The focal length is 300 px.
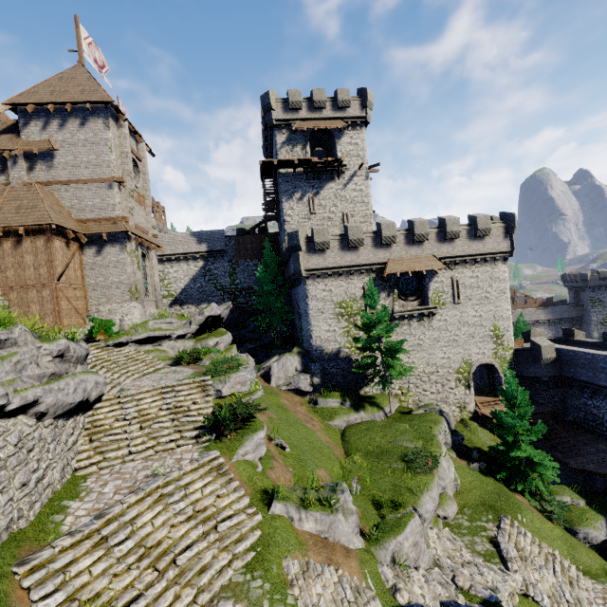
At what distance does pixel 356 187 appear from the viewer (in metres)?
32.6

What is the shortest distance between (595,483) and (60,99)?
4567cm

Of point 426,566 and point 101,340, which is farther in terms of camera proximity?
point 101,340

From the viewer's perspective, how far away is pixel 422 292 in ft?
93.9

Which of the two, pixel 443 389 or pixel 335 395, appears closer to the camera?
pixel 335 395

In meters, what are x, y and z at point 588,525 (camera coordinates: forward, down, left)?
(17.42, 12.77, -16.36)

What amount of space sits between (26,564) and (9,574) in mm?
263

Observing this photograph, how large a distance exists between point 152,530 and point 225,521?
2027 mm

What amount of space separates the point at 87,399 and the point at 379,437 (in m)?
16.8

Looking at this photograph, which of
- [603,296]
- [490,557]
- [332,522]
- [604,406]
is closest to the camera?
[332,522]

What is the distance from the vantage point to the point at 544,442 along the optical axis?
82.5ft

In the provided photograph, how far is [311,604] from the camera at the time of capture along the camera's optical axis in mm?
7914

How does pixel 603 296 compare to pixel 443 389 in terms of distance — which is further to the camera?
pixel 603 296

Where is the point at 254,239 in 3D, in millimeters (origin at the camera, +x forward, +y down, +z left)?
(39062, -8240, 6287)

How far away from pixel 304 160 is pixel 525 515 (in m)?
31.9

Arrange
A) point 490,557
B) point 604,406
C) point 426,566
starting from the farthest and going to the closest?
1. point 604,406
2. point 490,557
3. point 426,566

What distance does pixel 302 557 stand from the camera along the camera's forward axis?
9148mm

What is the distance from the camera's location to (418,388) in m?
27.3

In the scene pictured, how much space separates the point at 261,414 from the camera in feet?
58.0

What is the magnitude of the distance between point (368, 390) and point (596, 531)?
50.4 ft

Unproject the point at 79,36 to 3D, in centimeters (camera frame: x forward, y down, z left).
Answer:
(2400, -2111, 1774)

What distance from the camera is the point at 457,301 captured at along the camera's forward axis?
92.3 feet

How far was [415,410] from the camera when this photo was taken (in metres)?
23.9
